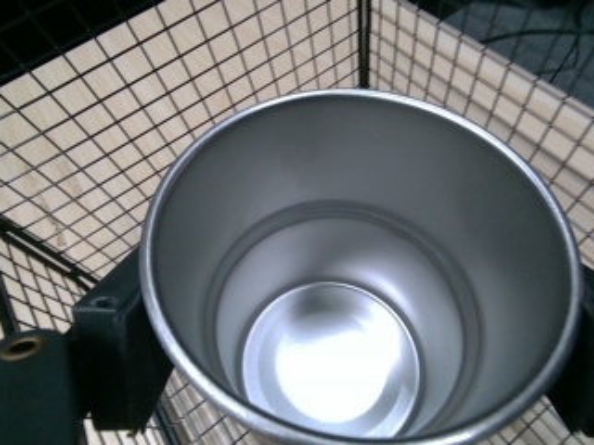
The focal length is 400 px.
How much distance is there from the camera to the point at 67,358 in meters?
0.057

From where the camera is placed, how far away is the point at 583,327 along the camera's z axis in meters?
0.065

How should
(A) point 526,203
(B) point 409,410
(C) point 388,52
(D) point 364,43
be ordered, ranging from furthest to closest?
(C) point 388,52, (D) point 364,43, (B) point 409,410, (A) point 526,203

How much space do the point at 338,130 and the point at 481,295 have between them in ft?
0.162

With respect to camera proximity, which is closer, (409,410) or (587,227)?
(409,410)

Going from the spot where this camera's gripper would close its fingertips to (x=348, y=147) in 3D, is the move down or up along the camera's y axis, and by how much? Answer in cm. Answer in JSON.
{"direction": "up", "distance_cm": 2.4}

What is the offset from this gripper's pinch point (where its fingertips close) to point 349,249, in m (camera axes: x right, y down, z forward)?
(0.005, 0.001, 0.002)

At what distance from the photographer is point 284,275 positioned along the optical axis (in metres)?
0.118

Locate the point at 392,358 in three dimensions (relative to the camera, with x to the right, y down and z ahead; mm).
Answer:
(26, 36, 107)

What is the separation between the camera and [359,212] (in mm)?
107

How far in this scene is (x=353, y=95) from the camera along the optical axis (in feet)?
0.284

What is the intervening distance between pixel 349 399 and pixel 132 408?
0.055 m

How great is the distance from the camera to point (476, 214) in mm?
89

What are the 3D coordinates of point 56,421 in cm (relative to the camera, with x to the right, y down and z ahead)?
(-2.7, 2.3, 4.6)

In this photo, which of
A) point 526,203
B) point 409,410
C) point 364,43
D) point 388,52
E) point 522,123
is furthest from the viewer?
point 388,52

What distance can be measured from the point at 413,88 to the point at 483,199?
0.239 m

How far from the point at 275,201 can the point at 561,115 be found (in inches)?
10.17

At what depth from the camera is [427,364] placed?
0.333ft

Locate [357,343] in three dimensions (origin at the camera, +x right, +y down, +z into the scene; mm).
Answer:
(17, 34, 111)

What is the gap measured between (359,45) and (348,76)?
8.9cm

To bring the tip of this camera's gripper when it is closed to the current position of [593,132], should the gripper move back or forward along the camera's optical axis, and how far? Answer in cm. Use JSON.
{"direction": "forward", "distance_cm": 14.8}

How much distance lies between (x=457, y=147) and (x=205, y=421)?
187 mm

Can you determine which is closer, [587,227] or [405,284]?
[405,284]

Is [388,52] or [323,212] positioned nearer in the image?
[323,212]

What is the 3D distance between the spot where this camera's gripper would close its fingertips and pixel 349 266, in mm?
10

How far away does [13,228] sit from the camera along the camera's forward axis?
176mm

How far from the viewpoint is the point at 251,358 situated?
0.110 metres
